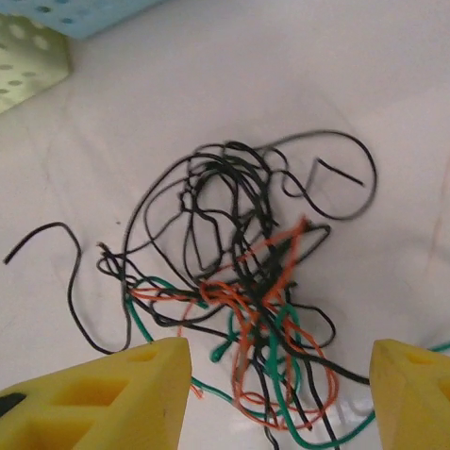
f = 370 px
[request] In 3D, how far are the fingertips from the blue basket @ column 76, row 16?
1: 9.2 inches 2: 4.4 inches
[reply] 1
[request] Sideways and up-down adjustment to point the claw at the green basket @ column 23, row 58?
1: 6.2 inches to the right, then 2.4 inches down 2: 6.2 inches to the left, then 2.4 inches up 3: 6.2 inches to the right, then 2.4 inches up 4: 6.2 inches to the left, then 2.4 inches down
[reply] 2
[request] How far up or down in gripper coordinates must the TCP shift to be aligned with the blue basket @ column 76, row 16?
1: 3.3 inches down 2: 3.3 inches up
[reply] 2
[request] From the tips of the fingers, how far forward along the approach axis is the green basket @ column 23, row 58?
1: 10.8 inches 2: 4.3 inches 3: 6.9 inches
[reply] 3
